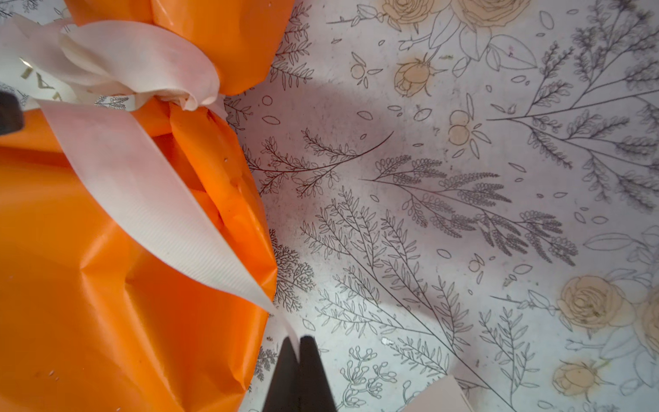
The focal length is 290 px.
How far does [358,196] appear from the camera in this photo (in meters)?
0.172

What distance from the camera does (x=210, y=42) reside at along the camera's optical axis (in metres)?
0.109

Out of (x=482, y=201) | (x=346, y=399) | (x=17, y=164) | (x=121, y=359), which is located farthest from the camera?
(x=346, y=399)

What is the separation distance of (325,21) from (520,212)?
0.145 meters

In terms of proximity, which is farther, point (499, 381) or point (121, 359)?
point (499, 381)

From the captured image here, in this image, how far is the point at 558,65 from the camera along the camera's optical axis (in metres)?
0.155

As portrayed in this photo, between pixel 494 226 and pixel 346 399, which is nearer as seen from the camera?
pixel 494 226

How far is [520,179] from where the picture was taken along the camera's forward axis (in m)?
0.163

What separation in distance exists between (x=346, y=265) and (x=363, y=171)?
0.174ft

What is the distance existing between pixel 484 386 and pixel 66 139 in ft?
0.745

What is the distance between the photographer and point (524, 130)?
0.526 feet

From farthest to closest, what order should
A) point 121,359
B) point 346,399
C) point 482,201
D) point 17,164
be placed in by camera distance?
point 346,399, point 482,201, point 121,359, point 17,164

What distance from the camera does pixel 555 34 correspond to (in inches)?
6.06

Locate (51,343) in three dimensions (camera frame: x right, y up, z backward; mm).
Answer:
(-110, -51, -107)

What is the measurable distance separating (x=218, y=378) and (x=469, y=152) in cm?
16.5

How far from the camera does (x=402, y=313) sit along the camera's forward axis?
0.178 metres

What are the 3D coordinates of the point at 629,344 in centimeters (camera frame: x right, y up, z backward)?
(15.1, -6.5, -16.8)

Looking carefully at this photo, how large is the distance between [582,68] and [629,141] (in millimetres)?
40

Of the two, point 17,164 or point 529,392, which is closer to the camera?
point 17,164

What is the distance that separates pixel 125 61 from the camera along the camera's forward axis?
3.80 inches

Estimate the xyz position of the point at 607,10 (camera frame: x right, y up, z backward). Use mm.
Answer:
(134, 89, -151)

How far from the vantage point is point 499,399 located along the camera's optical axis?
0.178 m

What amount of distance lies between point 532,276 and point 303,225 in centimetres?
12.6
